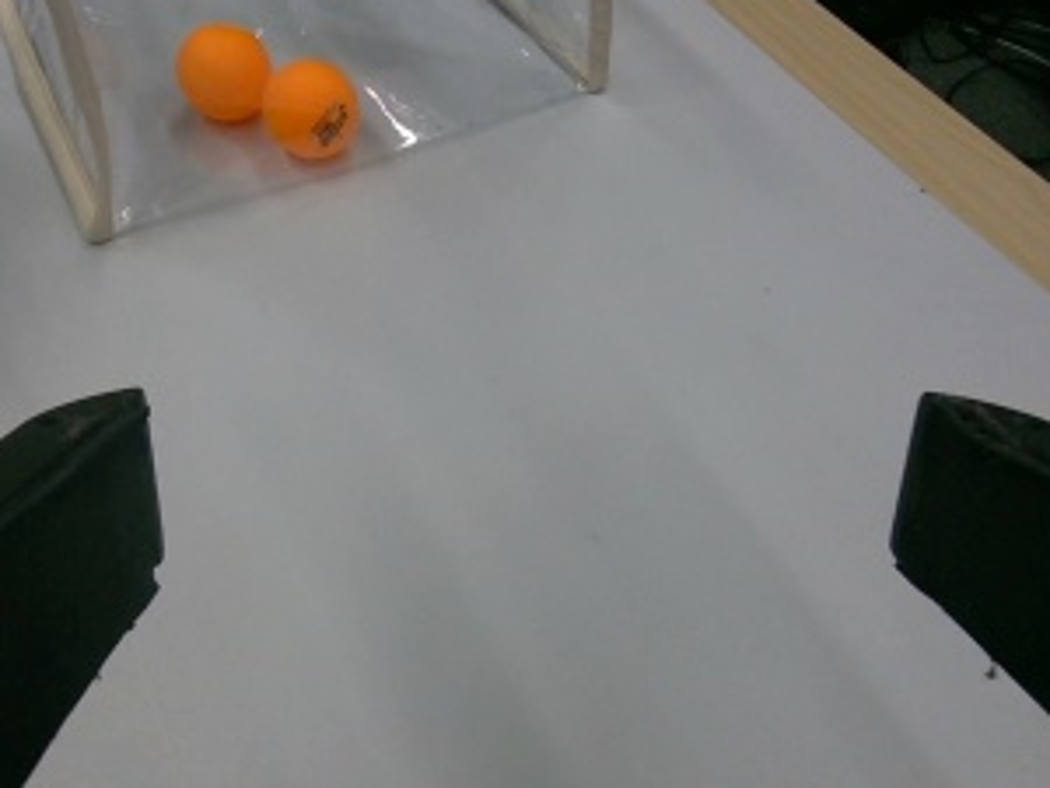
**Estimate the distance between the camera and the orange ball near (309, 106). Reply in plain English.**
Measured from the camera, the orange ball near (309, 106) is 31.0 centimetres away.

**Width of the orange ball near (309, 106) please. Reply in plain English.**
The real width of the orange ball near (309, 106) is roughly 3.9 centimetres.

